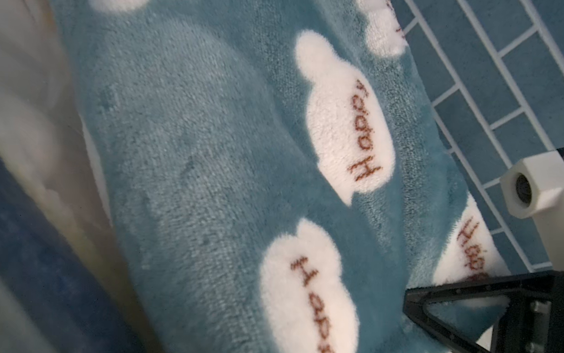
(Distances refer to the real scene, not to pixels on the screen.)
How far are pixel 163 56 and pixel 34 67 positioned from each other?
97mm

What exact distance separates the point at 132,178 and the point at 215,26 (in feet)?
0.241

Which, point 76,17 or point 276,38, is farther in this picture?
point 276,38

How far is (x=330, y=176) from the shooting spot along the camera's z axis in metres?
0.152

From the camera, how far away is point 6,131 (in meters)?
0.147

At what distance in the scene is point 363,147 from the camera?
165mm

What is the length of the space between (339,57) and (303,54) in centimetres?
2.3

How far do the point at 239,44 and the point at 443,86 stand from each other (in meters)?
0.345

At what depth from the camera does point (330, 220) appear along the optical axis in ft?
0.417

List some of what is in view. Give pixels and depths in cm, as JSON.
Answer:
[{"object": "blanket", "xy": [198, 206], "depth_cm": 9.3}, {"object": "white clouds", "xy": [321, 97], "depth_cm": 16.3}]

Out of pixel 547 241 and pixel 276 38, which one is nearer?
pixel 276 38

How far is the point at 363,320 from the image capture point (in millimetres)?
125

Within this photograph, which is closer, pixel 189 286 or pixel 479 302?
pixel 189 286

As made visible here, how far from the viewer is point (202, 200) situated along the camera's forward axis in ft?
0.308

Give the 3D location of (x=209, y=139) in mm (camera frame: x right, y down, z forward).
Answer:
(-24, -11, 106)

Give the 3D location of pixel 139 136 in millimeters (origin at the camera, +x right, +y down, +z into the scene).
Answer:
(-46, -11, 100)

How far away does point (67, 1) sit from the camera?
0.129 meters

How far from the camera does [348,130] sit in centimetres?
16.4
